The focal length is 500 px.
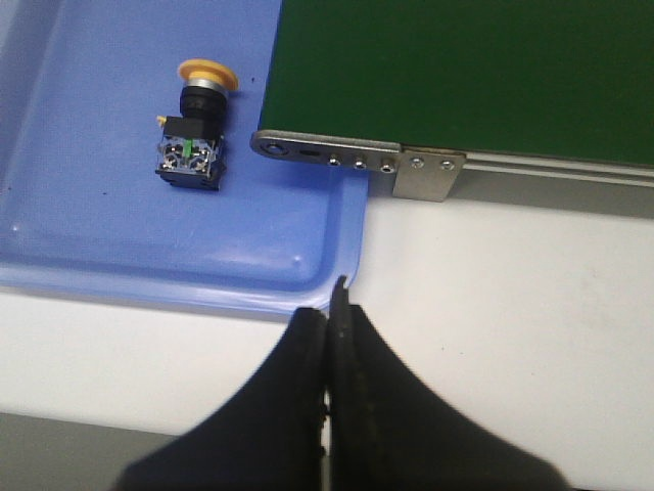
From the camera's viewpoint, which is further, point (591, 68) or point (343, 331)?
point (591, 68)

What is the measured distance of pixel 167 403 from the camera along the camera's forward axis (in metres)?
0.292

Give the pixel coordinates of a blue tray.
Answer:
[124, 247]

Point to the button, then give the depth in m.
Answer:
(192,132), 0.311 m

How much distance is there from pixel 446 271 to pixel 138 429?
20.1cm

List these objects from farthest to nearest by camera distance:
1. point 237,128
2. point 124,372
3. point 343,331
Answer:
point 237,128, point 124,372, point 343,331

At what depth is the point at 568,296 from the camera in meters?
0.305

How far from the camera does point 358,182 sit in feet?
0.982

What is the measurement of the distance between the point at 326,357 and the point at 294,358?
1.4 cm

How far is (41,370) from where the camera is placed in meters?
0.300

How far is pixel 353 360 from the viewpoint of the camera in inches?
3.41

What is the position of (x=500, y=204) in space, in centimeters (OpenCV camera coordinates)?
(11.0, -1.3, 32.2)

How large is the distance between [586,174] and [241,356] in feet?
0.699

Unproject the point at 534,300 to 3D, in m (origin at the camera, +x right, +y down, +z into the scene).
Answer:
(0.125, 0.045, 0.304)

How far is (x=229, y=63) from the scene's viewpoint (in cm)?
35.5

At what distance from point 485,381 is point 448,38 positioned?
0.634ft

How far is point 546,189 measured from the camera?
323 millimetres

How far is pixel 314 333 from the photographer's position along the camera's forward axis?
9.7cm

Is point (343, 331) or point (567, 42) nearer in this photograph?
point (343, 331)

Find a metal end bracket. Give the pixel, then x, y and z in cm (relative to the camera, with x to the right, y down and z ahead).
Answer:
(358,160), at (1.6, -3.5, 26.8)
